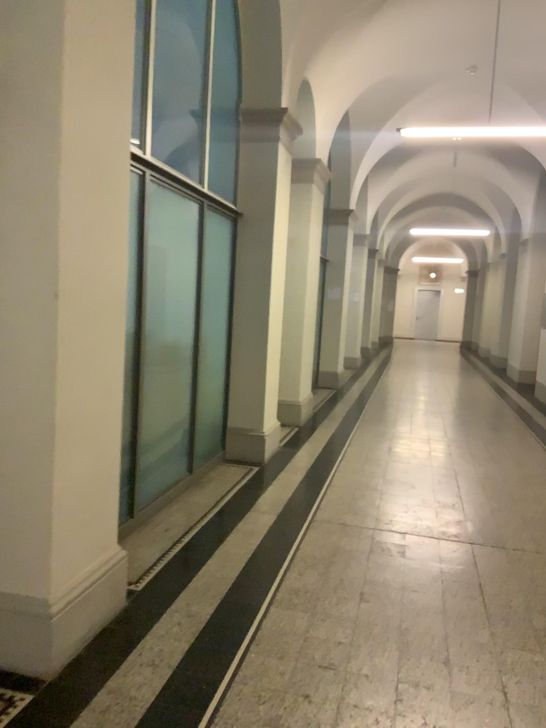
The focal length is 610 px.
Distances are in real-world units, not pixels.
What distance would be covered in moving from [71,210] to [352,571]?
231 centimetres

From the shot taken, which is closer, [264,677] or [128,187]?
[264,677]

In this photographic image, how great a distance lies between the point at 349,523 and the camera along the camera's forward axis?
3.97m

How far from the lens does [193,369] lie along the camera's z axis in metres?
4.57

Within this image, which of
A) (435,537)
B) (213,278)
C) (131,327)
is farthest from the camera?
(213,278)

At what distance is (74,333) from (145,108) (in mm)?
1731

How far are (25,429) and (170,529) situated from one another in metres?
1.63

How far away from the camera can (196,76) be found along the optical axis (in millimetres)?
4180

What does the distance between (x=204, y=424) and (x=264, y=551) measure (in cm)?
165

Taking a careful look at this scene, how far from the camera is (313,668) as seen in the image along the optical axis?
2408mm

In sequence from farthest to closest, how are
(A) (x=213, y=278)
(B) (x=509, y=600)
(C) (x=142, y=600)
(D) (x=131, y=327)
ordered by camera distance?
(A) (x=213, y=278) → (D) (x=131, y=327) → (B) (x=509, y=600) → (C) (x=142, y=600)

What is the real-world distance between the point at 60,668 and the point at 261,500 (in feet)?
7.06

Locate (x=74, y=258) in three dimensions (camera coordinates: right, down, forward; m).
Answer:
(-0.73, -0.36, 2.26)

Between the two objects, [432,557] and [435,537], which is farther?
[435,537]

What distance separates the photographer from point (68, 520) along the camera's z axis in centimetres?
235

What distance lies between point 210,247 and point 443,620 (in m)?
2.95

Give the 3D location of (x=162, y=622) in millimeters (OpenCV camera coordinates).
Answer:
(-480, 1167, 2666)

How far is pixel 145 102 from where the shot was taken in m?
3.41

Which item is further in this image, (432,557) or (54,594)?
(432,557)

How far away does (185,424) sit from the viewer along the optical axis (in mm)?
4492

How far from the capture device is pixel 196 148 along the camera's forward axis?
4.31 m

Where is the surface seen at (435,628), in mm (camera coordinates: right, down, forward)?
(736, 1228, 2748)

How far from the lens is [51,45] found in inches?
83.8
